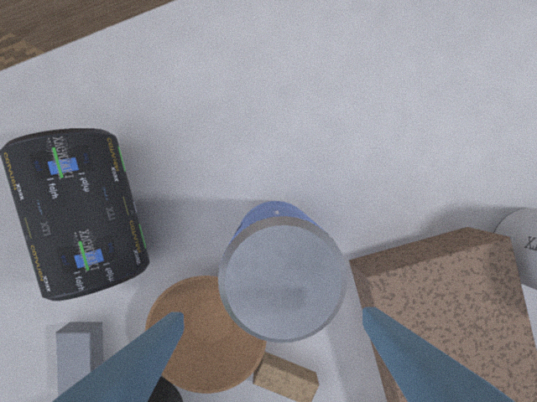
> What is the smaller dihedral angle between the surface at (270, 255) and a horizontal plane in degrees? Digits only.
0
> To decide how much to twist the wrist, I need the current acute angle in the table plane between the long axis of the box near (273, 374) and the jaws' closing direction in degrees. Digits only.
25
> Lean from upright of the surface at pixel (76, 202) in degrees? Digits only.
63
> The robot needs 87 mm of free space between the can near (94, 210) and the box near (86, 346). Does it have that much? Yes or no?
no
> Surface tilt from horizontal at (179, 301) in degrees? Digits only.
42
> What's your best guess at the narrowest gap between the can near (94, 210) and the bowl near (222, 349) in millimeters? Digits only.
22
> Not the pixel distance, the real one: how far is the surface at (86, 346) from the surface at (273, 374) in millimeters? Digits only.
157
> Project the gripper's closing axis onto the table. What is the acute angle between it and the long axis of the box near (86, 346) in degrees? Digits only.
88
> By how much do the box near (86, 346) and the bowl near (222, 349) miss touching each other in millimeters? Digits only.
48
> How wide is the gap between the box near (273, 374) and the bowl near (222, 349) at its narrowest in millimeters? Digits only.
9
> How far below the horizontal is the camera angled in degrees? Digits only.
86
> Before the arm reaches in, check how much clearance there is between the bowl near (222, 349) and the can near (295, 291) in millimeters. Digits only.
11
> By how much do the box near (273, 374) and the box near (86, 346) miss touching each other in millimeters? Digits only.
134
